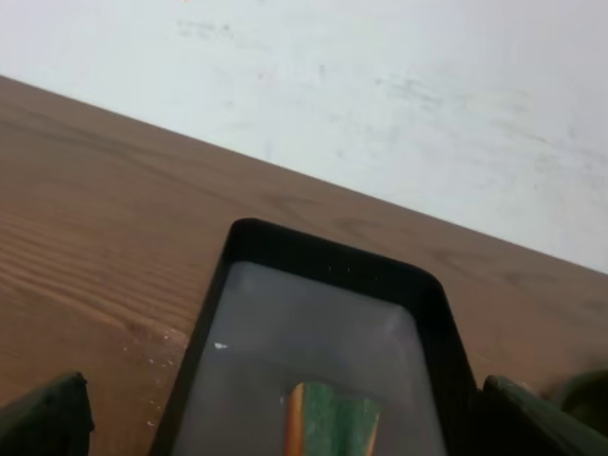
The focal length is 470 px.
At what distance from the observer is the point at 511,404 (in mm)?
83

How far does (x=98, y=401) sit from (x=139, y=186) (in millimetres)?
256

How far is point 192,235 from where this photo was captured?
428mm

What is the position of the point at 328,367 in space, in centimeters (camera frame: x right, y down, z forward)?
(1.7, 10.1, 34.1)

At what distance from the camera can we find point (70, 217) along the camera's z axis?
1.295 ft

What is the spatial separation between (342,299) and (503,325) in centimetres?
17.0

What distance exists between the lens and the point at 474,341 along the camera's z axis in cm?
42.7

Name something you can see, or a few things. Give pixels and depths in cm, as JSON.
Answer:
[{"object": "sponge", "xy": [327, 435], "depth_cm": 26.2}]

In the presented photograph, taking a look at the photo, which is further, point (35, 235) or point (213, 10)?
point (213, 10)

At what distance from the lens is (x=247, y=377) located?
0.310m

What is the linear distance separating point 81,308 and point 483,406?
0.292 m

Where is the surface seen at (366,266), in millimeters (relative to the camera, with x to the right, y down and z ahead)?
(53, 33, 409)

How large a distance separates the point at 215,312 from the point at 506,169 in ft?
1.388

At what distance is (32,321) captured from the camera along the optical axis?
294 millimetres

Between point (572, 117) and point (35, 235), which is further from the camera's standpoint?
point (572, 117)

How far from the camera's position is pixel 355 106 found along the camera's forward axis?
1.875 feet

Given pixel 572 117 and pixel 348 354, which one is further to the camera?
pixel 572 117

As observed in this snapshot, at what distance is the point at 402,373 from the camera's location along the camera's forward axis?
36.1 centimetres
